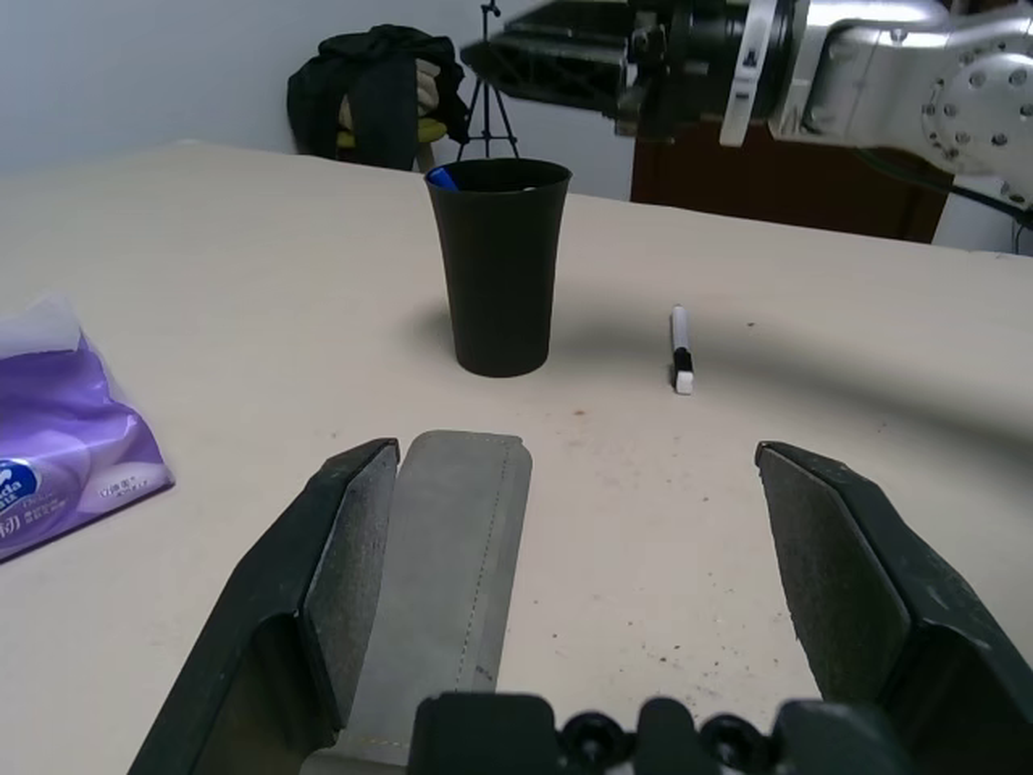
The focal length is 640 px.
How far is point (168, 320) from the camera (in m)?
0.463
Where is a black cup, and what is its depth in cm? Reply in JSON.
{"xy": [501, 222], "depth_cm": 32.8}
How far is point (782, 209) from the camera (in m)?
2.082
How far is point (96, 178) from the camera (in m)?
0.860
